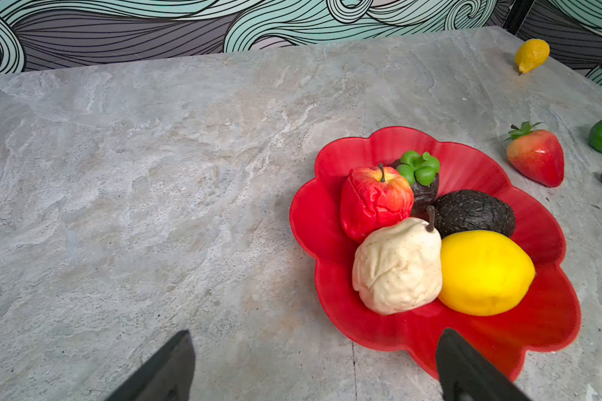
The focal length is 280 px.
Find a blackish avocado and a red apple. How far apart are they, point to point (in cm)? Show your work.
Blackish avocado: pixel (467, 209), depth ≈ 27.2 cm
Red apple: pixel (375, 194), depth ≈ 25.6 cm
Offset across the image ≈ 9.4 cm
Depth offset = 27.2 − 25.6 = 1.6 cm
Distance = √(offset across the image² + depth offset²) = √(9.4² + 1.6²) = 9.5 cm
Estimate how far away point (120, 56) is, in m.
0.526
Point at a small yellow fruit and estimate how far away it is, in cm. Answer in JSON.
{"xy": [531, 55], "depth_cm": 55.8}
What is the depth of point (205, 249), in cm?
28.9
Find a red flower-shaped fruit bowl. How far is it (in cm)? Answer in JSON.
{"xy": [540, 326], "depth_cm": 22.0}
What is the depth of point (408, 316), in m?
0.249
